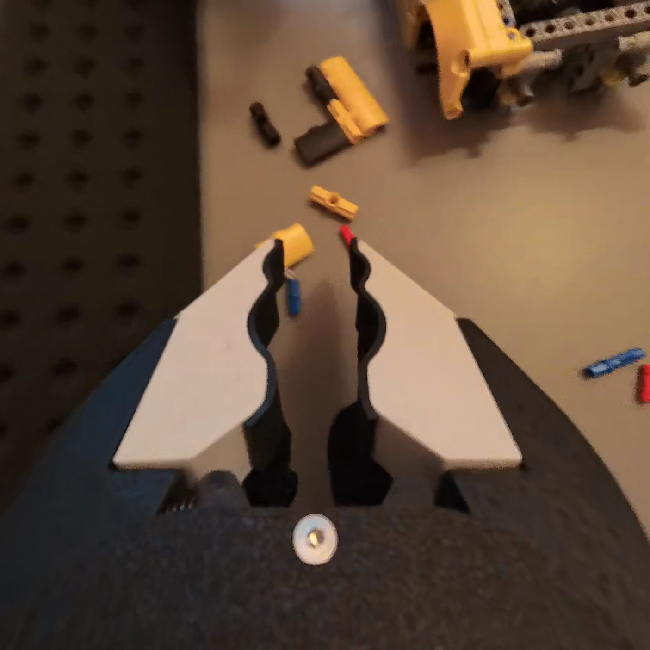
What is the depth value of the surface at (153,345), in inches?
3.4 inches
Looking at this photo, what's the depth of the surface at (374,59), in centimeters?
19.0 centimeters
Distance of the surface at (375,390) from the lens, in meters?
0.077 meters
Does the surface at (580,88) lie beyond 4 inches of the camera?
Yep
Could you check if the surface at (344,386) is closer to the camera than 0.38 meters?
Yep
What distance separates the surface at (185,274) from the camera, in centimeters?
16.7 centimeters
